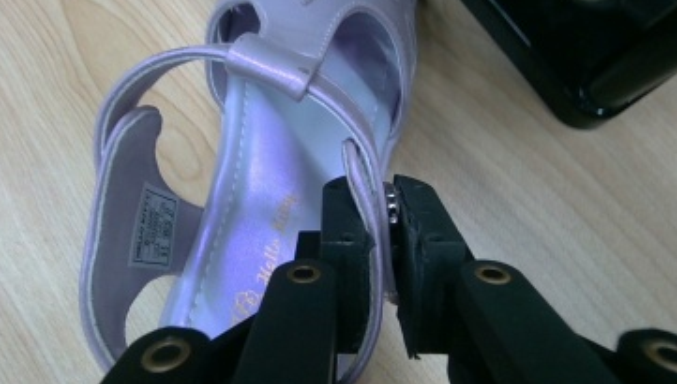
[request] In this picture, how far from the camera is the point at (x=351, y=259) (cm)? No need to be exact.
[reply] Approximately 8cm
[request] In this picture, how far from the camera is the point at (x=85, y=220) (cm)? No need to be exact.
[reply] Approximately 15cm
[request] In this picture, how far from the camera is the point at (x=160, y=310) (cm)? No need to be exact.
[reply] Approximately 13cm
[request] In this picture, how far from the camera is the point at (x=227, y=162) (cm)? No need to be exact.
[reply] Approximately 11cm
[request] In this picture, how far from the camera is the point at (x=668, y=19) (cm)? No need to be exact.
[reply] Approximately 11cm
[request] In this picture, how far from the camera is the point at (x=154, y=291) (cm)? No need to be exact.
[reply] Approximately 14cm
